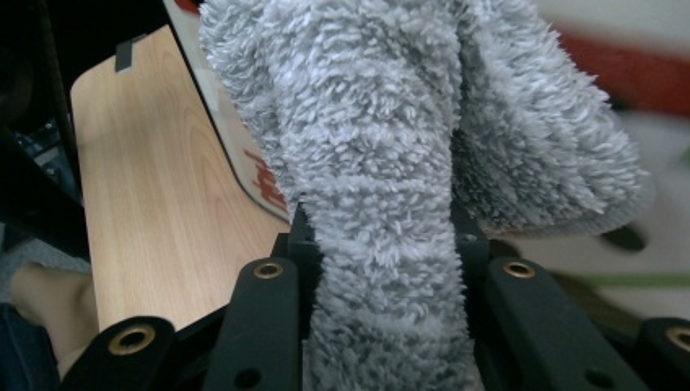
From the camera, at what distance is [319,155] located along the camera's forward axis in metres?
0.070

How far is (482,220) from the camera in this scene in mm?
89

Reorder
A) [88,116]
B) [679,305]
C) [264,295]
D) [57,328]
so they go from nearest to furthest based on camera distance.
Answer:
[264,295]
[679,305]
[57,328]
[88,116]

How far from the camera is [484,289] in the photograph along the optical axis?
7.3 centimetres

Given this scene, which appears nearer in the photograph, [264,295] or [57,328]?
[264,295]

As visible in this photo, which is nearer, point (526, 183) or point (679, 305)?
point (526, 183)

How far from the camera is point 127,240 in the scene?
0.308 metres

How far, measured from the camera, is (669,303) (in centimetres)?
9.3

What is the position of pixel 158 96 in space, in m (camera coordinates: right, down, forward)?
(-0.197, -0.105, 0.375)

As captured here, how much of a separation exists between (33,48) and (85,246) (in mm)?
247

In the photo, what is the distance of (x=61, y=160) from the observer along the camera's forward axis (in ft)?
4.262

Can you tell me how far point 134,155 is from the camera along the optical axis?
349mm

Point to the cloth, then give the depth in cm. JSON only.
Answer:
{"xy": [383, 245], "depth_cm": 6.9}

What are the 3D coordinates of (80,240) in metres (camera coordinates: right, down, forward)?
(-0.324, 0.056, 0.431)

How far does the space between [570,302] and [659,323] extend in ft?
0.046

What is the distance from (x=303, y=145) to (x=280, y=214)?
0.205m

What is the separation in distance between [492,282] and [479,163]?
26mm

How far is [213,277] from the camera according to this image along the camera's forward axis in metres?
0.274
